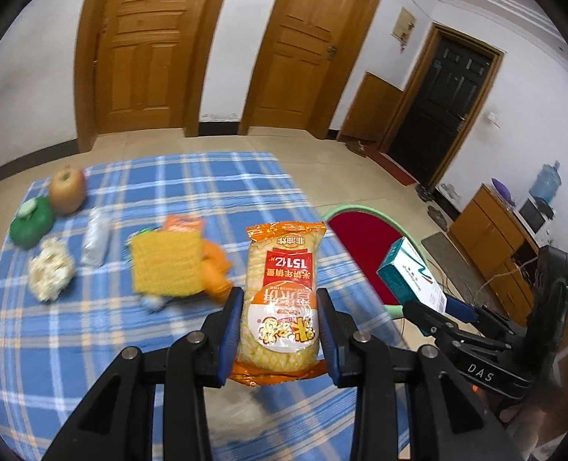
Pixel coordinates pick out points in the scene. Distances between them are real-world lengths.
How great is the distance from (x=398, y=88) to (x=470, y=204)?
162.1 centimetres

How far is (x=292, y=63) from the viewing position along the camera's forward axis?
1697 millimetres

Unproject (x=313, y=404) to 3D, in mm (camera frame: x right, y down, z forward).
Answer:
(29, 165, 171)

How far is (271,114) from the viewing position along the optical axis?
6.698ft

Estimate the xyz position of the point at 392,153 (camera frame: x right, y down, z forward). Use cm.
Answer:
(144.5, -103.7, 269.6)

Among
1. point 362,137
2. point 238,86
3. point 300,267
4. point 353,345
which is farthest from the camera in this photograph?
point 362,137

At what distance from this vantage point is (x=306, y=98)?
6.788ft

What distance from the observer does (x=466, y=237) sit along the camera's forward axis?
4.905 feet

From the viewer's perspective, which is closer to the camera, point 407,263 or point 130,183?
point 407,263

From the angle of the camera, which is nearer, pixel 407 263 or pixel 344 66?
pixel 407 263

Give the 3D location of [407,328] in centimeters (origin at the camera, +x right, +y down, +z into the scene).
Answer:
(59.0, 46.5, 90.3)

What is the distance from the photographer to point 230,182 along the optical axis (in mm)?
376

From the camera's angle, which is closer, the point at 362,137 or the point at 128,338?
the point at 128,338

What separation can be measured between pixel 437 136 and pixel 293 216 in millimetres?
2675

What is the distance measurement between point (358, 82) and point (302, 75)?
0.587 m

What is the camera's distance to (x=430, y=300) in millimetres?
170

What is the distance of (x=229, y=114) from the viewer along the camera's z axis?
1642 millimetres

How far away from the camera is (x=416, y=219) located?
169.7 cm

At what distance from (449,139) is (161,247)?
283.0cm

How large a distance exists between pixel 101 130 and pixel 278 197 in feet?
6.320

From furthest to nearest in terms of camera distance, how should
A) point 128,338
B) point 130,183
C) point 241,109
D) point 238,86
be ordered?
1. point 241,109
2. point 238,86
3. point 130,183
4. point 128,338

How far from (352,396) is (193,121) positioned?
185.2 centimetres

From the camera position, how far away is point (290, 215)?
1.177 ft
